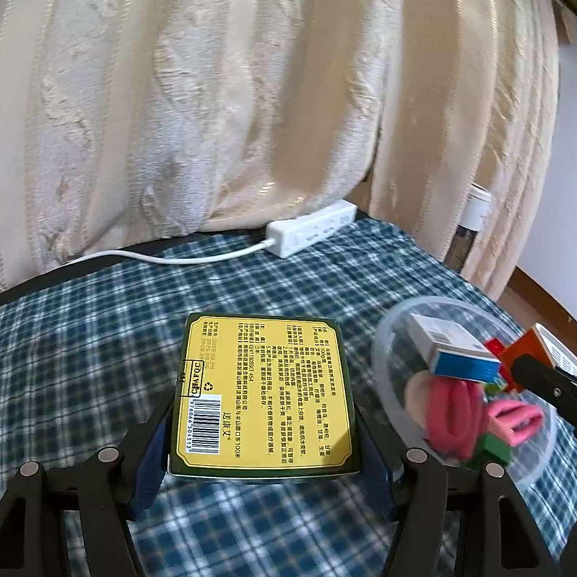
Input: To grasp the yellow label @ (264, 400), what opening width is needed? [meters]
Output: Best guess: 0.060 m.
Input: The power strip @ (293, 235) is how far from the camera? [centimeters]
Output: I'd say 37.7 cm.
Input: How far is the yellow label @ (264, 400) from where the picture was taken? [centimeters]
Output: The camera is 9.8 cm from the yellow label @ (264, 400).
